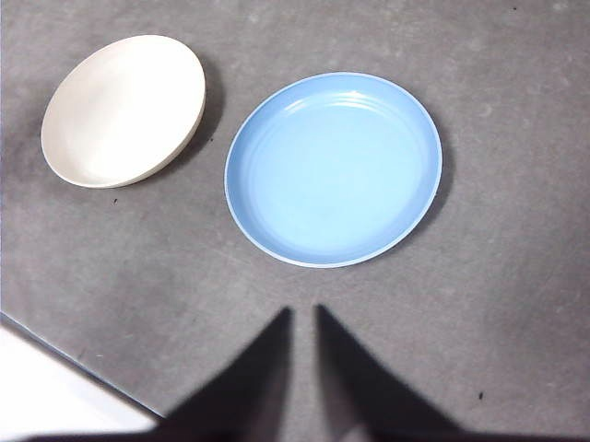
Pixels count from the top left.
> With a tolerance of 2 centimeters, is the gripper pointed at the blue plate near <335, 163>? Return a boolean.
false
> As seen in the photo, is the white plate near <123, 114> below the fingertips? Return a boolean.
false
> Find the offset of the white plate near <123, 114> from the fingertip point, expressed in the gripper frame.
left by 21 centimeters, up by 1 centimeter, forward by 40 centimeters
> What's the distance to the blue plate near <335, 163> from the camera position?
40 centimeters
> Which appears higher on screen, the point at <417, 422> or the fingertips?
the fingertips
